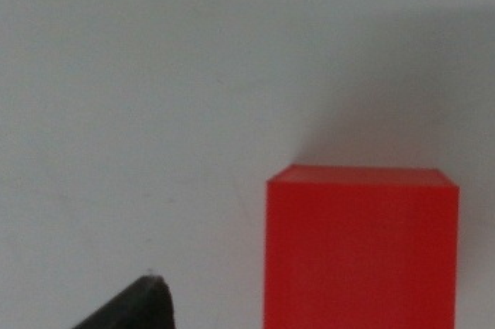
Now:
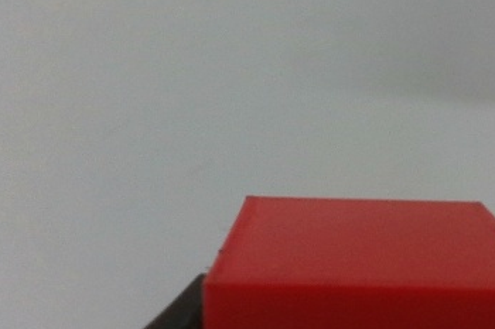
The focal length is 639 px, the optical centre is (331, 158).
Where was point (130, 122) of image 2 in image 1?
out of view
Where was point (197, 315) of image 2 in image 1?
on the gripper
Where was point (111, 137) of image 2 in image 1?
out of view
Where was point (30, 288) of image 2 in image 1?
out of view
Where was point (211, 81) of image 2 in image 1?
out of view
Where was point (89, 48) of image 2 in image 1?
out of view
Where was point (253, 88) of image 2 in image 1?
out of view
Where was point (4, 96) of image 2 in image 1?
out of view
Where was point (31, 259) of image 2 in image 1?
out of view
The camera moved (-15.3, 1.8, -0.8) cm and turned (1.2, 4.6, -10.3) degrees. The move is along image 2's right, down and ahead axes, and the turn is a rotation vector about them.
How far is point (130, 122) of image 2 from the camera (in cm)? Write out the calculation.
Same point in image 1: out of view, so can't triangulate
Estimated depth ≈ 21.6 cm
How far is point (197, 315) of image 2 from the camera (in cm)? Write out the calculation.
Same point in image 1: it moves with the camera, so can't triangulate
Estimated depth ≈ 9.9 cm
